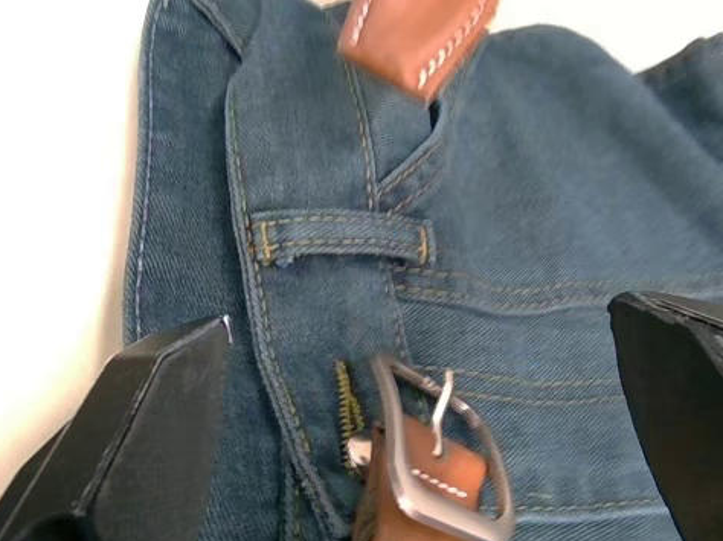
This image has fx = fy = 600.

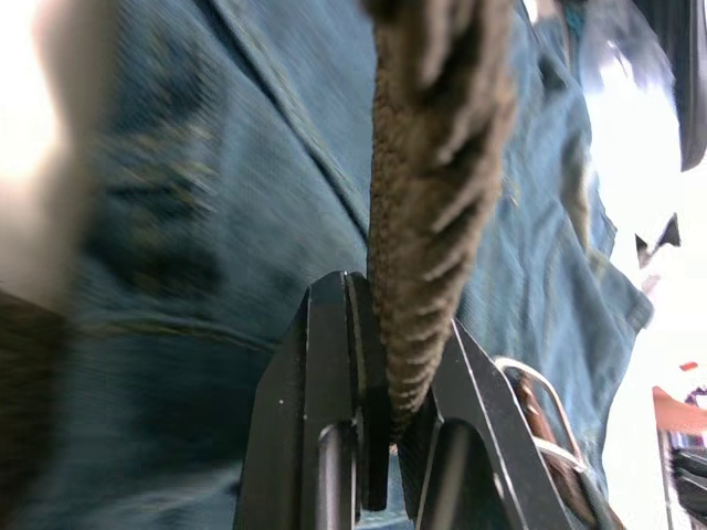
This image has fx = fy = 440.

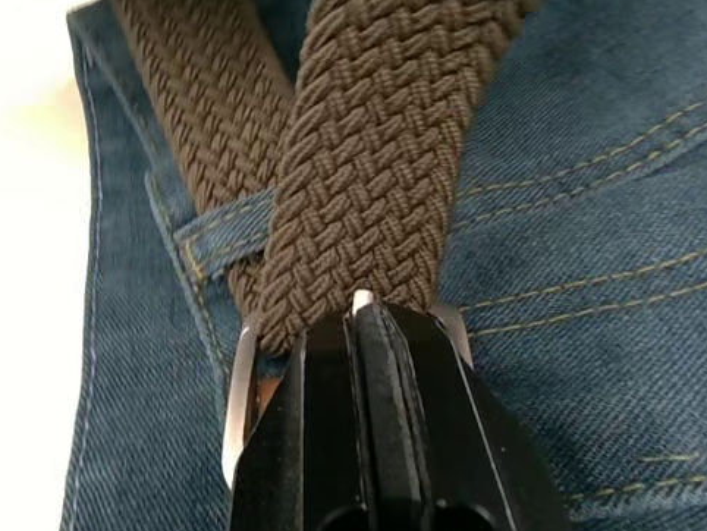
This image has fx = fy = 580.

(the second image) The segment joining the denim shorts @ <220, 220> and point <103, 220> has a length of 2.2 centimetres.
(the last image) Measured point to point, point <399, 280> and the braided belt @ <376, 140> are 2.4 centimetres apart.
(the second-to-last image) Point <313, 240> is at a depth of 11.3 centimetres.
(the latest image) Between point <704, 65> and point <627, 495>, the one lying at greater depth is point <704, 65>.
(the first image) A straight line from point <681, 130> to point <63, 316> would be 30.5 centimetres long.
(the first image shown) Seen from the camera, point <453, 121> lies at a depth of 24.9 centimetres.
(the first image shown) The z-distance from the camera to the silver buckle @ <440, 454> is 13.4 centimetres.
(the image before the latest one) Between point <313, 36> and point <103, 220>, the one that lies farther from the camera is point <313, 36>.
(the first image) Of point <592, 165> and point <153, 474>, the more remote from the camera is point <592, 165>.
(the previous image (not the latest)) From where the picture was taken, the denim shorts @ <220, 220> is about 9.2 centimetres away.
